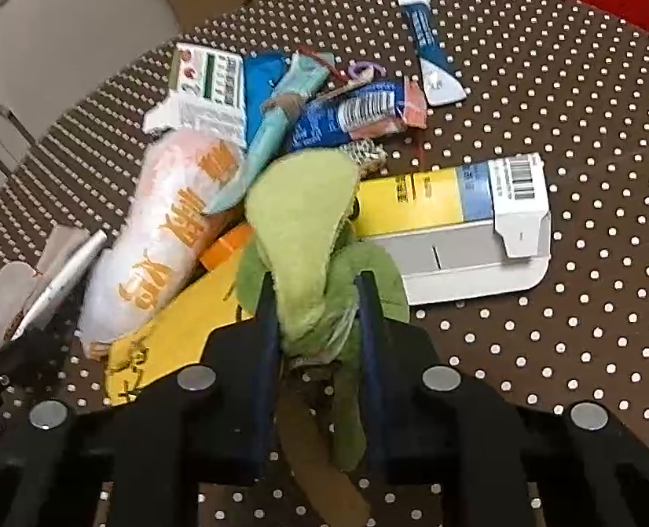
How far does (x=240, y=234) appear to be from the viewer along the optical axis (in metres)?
0.223

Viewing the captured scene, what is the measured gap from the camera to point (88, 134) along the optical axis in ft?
1.114

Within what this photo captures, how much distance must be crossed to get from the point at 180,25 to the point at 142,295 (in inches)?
37.39

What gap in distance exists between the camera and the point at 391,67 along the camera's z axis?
0.280 meters

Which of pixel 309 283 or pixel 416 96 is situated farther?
pixel 416 96

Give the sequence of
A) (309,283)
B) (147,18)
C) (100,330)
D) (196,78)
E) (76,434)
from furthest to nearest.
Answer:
(147,18) > (196,78) > (100,330) > (309,283) > (76,434)

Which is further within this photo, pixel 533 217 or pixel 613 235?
pixel 613 235

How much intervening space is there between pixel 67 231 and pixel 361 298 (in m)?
0.212

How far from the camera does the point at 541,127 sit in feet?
0.745

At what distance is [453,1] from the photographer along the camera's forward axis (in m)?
0.299

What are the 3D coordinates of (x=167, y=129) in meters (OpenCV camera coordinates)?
(-0.086, -0.071, 0.246)

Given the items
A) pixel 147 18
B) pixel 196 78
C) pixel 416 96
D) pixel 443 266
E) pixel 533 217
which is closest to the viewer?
pixel 533 217

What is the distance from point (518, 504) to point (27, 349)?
22.8cm

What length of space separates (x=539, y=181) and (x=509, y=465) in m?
0.124

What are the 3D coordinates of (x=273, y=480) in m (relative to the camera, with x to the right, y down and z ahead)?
(-0.020, 0.088, 0.181)

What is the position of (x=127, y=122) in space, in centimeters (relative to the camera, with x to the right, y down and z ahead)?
(-14.9, -10.2, 33.2)

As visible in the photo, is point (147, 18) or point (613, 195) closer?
point (613, 195)

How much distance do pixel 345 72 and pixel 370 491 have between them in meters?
0.239

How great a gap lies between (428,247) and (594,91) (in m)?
0.149

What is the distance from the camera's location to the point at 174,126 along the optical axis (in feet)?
0.798

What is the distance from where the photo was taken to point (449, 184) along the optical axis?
6.71 inches

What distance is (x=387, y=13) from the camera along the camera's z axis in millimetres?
310

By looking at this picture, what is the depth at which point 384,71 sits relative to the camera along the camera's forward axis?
0.923 feet
